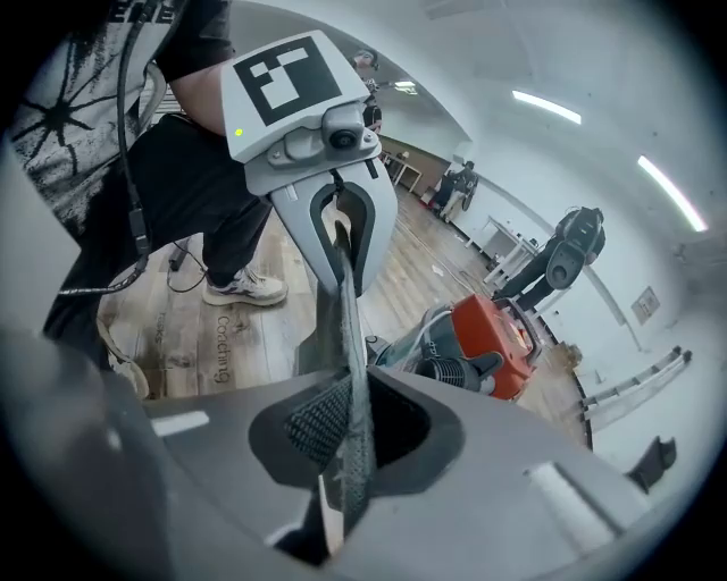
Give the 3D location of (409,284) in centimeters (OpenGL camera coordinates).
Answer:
(29.6, -0.2, -112.0)

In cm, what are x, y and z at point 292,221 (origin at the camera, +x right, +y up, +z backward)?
(-5.5, 4.7, -12.1)

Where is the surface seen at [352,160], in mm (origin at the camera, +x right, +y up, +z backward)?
(-9, 95, -115)

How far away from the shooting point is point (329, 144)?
0.096m

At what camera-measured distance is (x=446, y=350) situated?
28.6cm

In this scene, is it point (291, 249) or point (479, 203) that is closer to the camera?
point (291, 249)

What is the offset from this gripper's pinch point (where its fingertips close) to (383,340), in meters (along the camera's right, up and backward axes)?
(0.070, -0.142, -0.460)

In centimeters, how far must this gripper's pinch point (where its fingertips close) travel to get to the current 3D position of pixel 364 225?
10.5

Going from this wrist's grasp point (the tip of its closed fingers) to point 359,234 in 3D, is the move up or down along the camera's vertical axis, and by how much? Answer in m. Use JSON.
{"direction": "up", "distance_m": 0.095}

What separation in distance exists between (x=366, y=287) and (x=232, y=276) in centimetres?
50.9

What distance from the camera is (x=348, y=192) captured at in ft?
0.418

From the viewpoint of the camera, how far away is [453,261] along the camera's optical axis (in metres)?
2.059

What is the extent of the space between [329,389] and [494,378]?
288 mm

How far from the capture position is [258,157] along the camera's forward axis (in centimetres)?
9.8

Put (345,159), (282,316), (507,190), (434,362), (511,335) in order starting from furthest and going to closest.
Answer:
1. (507,190)
2. (282,316)
3. (511,335)
4. (434,362)
5. (345,159)

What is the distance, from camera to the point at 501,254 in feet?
10.189

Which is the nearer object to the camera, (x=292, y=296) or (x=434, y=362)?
(x=434, y=362)

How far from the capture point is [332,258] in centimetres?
13.3

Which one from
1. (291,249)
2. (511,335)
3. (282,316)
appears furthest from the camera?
(291,249)

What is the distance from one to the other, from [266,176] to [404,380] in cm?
16.5

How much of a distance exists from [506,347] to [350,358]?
258 millimetres

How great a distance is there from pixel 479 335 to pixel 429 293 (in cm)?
95.9

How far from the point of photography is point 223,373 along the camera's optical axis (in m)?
0.354

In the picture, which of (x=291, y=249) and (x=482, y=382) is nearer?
(x=482, y=382)

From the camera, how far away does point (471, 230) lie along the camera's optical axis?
3.621 m

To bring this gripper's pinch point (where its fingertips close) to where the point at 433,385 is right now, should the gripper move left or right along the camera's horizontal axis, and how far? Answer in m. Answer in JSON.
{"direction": "right", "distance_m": 0.043}

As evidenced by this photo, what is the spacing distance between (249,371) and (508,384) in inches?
23.36
